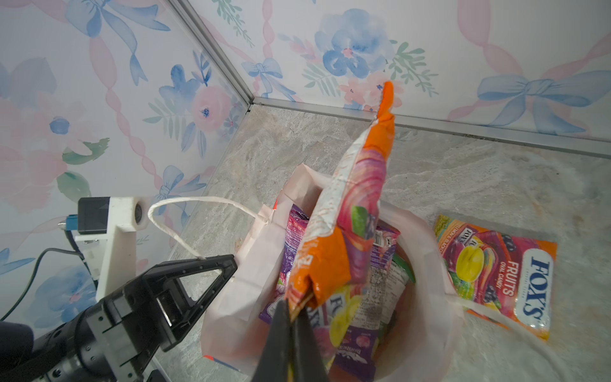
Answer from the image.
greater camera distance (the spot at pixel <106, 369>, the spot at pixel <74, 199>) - The spot at pixel <74, 199>
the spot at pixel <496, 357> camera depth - 30.1 centimeters
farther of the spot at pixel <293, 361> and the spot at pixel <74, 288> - The spot at pixel <74, 288>
